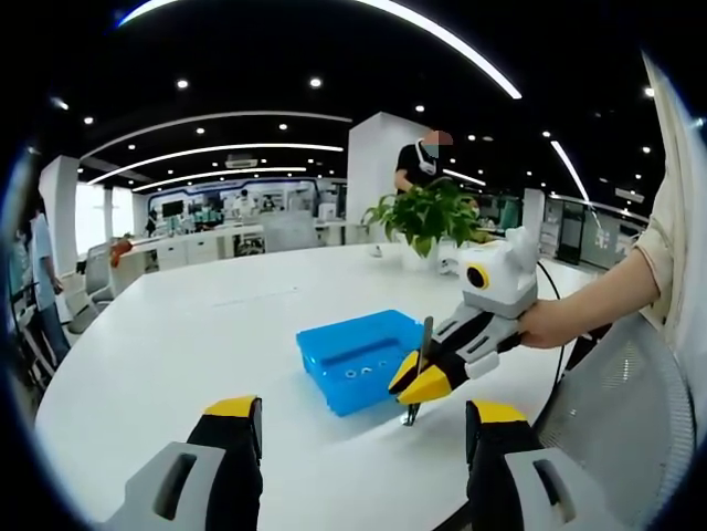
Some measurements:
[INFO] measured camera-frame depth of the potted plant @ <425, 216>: 0.670 m
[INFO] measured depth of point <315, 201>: 4.816 m
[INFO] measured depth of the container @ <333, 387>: 0.211 m
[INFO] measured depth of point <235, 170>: 4.254 m
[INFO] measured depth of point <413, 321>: 0.342 m
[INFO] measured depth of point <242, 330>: 0.389 m
